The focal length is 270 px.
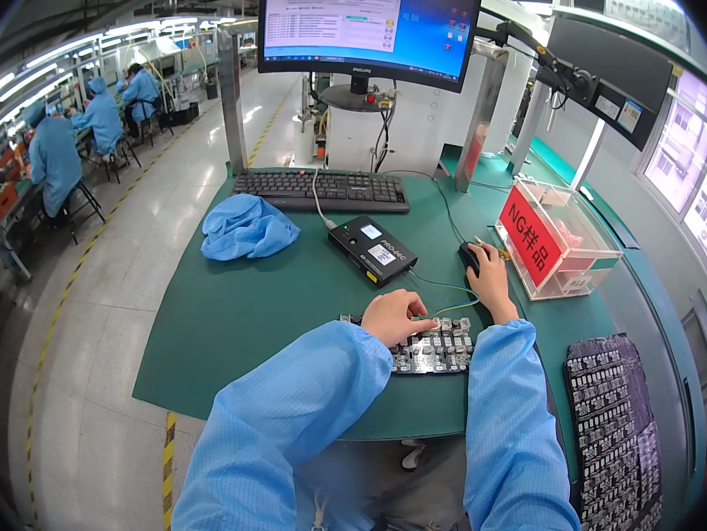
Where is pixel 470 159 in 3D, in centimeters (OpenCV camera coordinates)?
(31.8, -28.5, 65.0)

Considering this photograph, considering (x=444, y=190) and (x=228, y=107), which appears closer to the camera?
(x=228, y=107)

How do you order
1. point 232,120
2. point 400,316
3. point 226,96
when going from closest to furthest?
point 400,316
point 226,96
point 232,120

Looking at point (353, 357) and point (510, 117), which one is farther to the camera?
point (510, 117)

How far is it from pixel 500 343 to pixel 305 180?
0.553 m

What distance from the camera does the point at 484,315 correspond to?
1.478 feet

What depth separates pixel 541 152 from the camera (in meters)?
1.120

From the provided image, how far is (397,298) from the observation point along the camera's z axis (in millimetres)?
403

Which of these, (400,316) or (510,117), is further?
(510,117)

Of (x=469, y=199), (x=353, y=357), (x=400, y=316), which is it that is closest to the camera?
(x=353, y=357)

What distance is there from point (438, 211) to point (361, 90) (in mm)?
342

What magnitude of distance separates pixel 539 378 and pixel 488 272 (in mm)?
225

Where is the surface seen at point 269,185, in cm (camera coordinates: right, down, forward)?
(-20.5, -19.4, 62.4)

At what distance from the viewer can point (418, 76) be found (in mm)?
445

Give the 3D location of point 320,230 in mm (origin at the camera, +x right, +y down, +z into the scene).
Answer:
(-67, -72, 553)

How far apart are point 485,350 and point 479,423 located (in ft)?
0.385

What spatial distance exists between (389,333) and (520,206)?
0.450 m

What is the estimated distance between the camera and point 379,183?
2.178ft

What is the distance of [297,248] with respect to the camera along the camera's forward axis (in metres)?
0.525

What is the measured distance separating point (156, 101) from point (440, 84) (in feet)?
9.485

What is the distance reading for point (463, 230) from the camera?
0.609 m

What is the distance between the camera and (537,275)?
1.633ft

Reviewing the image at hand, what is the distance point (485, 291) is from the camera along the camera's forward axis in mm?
455
